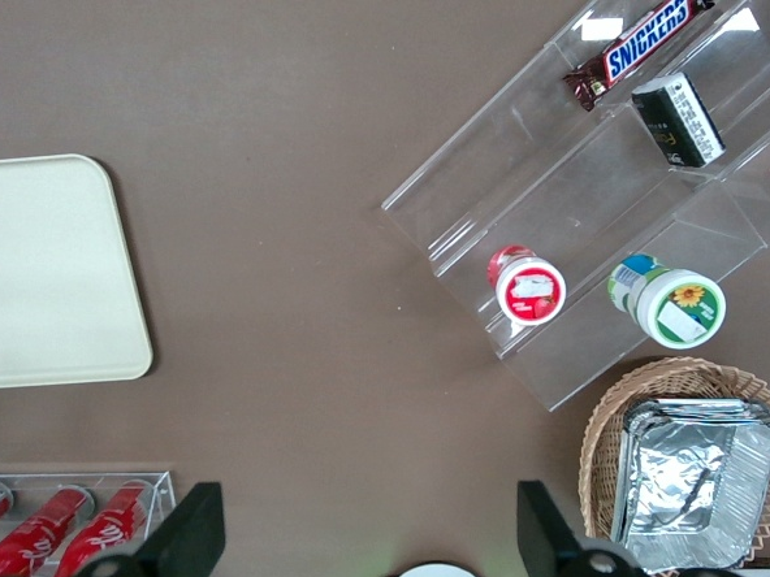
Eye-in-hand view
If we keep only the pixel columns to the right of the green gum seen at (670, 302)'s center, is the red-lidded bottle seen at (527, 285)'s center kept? no
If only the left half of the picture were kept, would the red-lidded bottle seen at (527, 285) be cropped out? yes
